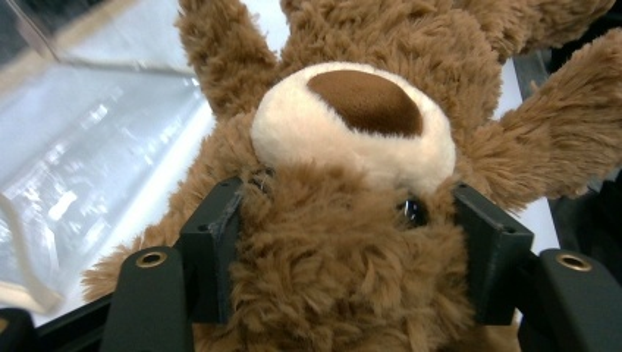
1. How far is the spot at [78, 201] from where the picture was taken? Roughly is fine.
24 cm.
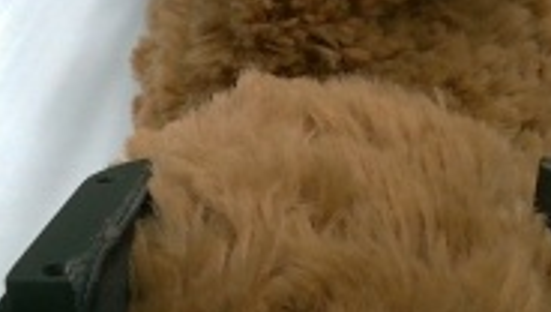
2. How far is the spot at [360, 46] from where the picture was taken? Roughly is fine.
15 cm.
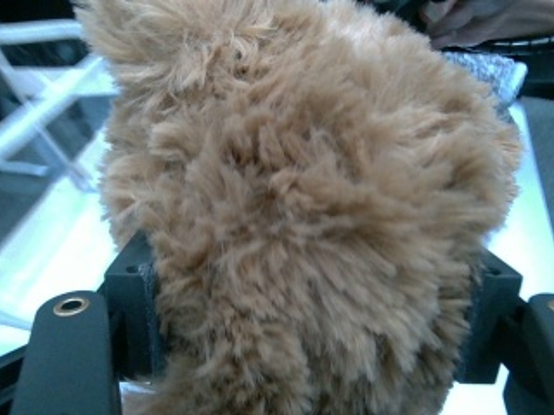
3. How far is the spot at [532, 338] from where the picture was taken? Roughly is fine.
7 cm.
